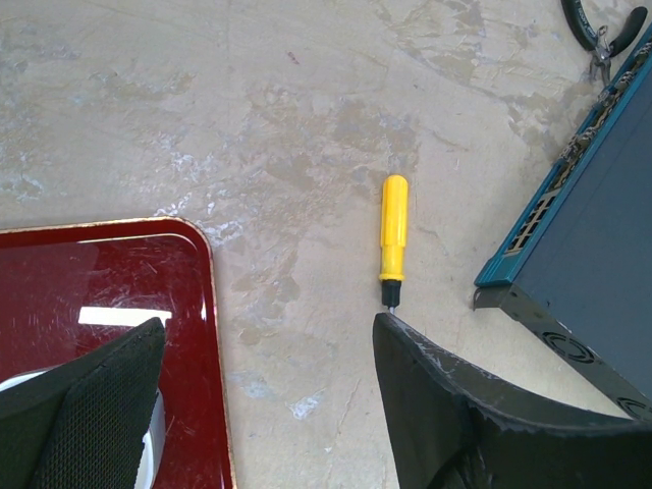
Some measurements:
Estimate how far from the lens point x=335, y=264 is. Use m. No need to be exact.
0.33 m
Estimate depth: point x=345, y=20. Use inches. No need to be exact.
14 in
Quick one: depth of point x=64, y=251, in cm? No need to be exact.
28 cm
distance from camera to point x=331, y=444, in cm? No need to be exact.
31 cm
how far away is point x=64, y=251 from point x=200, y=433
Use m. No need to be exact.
0.15 m
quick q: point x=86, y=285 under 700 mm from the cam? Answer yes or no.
yes
